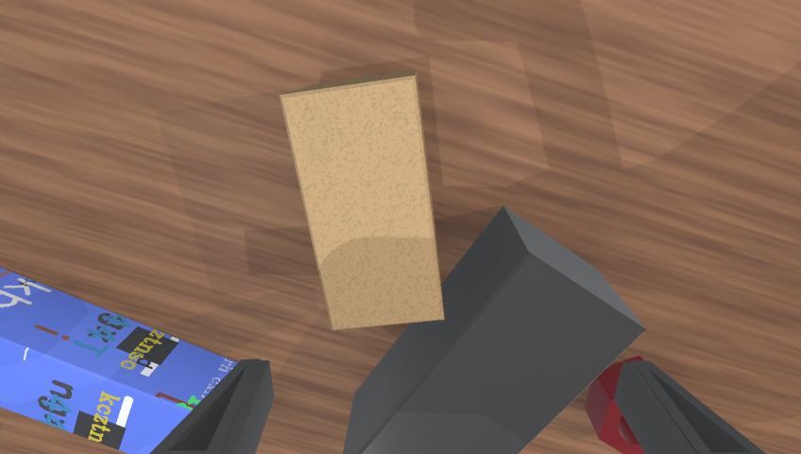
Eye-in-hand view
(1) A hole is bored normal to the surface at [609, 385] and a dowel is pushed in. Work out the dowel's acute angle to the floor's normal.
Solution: 90°
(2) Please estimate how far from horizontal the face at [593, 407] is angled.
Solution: 90°
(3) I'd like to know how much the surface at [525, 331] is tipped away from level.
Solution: 0°
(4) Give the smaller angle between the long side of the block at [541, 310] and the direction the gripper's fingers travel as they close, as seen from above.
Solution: 57°
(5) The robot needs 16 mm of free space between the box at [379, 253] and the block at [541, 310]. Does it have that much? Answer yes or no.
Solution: No
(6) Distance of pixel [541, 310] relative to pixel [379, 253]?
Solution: 49 mm
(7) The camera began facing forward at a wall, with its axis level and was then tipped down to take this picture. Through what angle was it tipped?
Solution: 69°
